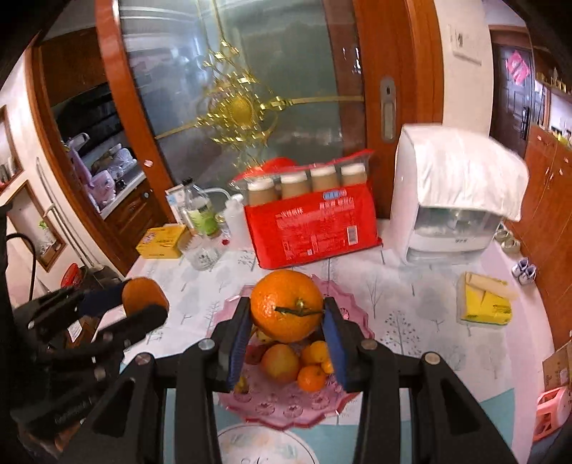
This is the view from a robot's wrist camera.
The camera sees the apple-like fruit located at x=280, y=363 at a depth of 11.5 in.
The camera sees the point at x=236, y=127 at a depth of 19.4 in.
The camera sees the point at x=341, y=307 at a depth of 14.2 in.
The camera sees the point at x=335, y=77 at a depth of 15.0 in.
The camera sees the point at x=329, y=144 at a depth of 20.0 in.
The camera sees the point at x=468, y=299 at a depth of 12.0 in.
